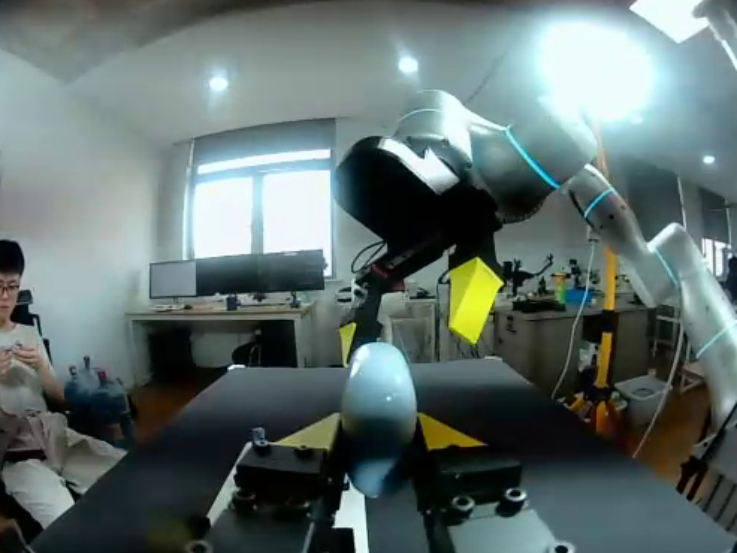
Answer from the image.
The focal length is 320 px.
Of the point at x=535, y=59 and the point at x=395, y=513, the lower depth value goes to the point at x=395, y=513.
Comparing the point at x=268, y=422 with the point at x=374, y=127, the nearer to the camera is the point at x=268, y=422.
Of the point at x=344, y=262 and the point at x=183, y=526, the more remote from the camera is the point at x=344, y=262.
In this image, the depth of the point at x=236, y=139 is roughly 9.2 feet.
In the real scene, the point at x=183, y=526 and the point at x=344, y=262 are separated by 8.7 feet, point to point.
